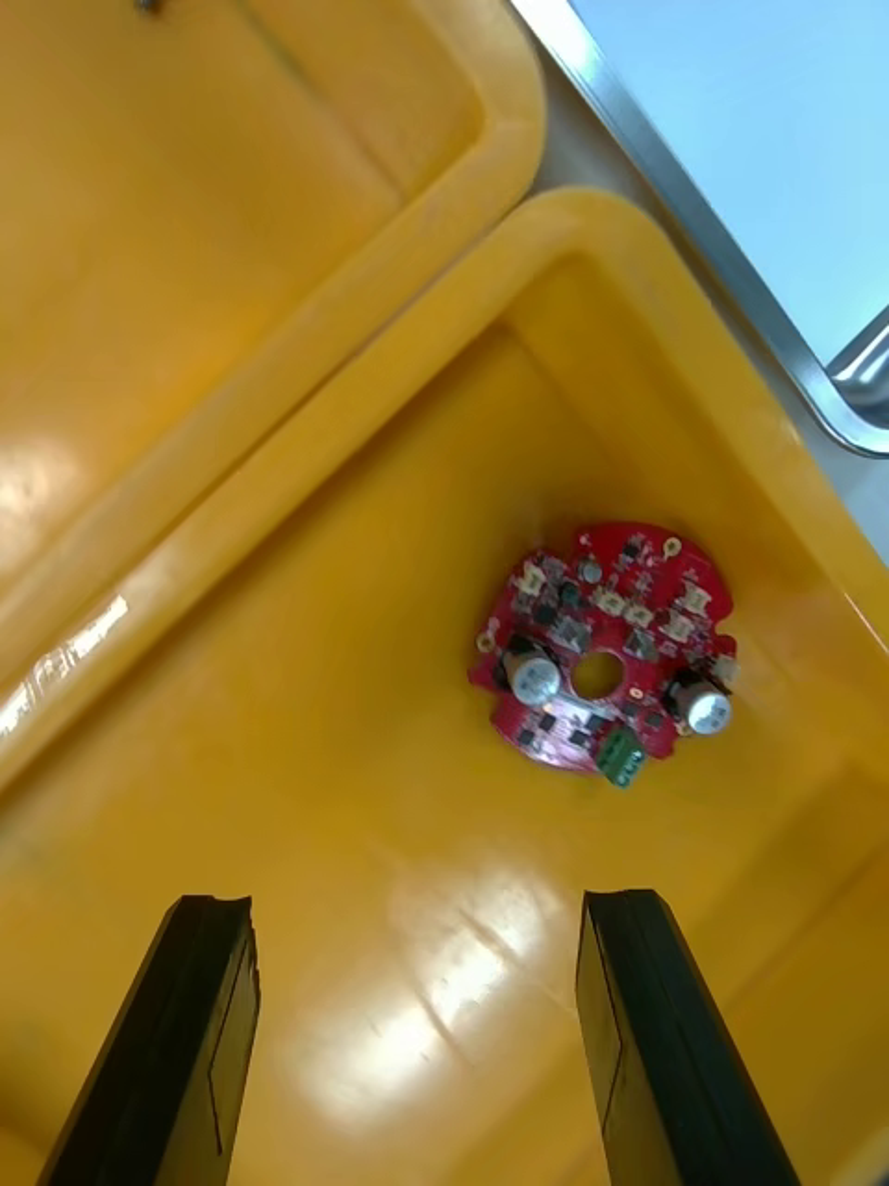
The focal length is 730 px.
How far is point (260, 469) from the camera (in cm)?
16.1
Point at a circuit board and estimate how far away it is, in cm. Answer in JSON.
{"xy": [662, 606], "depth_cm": 24.5}
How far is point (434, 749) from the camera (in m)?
0.250
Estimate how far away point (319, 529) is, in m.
0.230
